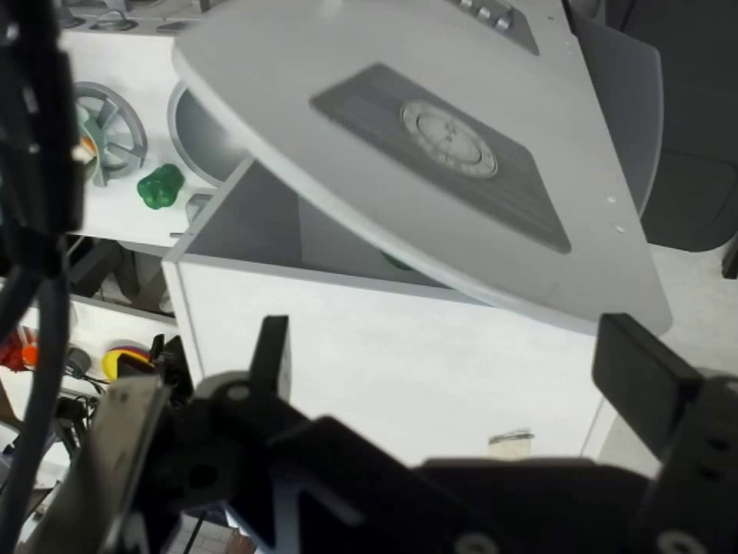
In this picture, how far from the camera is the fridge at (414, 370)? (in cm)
~32.4 centimetres
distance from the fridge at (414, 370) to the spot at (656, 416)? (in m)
~0.196 metres
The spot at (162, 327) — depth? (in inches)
~50.5 inches
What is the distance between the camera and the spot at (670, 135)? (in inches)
~46.3 inches
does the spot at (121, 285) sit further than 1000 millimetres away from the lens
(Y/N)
Y
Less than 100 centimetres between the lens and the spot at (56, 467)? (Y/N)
N
